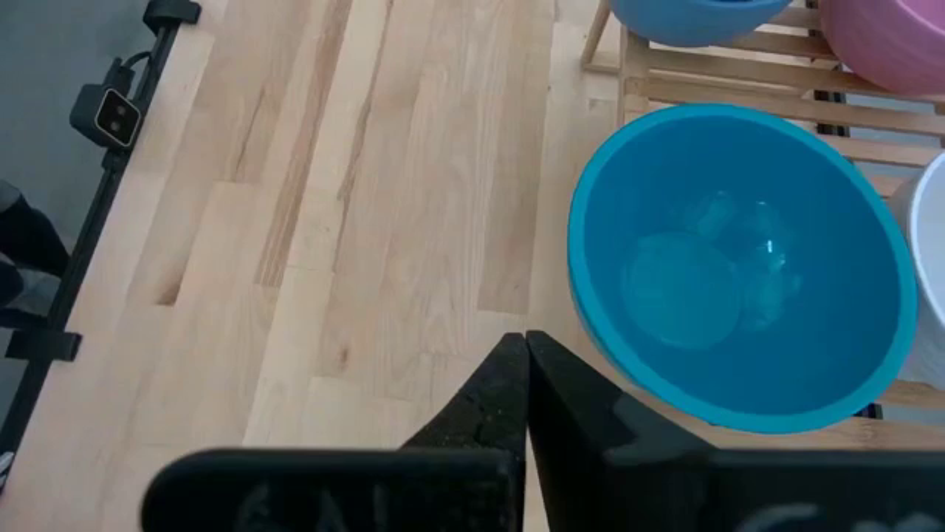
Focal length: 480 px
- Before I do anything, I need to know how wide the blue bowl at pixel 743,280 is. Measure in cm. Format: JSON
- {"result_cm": 15.3}
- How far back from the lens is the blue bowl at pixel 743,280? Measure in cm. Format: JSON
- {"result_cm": 26.8}
